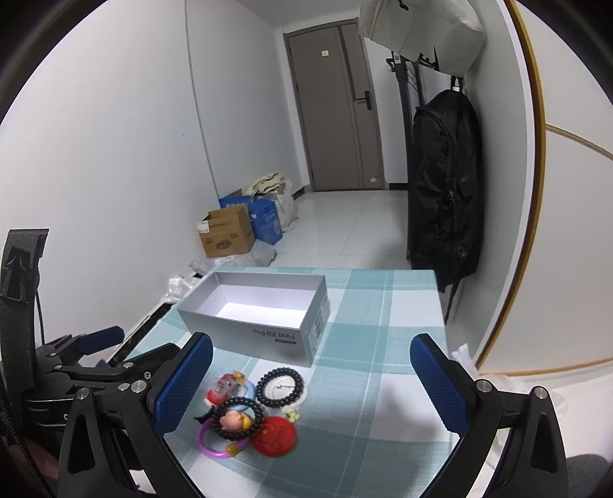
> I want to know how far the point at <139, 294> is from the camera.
898 millimetres
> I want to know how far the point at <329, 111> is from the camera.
2090 millimetres
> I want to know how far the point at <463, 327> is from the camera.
525 millimetres
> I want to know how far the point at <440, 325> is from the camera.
257 millimetres
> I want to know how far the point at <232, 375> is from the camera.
234 millimetres
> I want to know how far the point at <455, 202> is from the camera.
383 millimetres
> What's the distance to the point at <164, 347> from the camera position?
128 millimetres
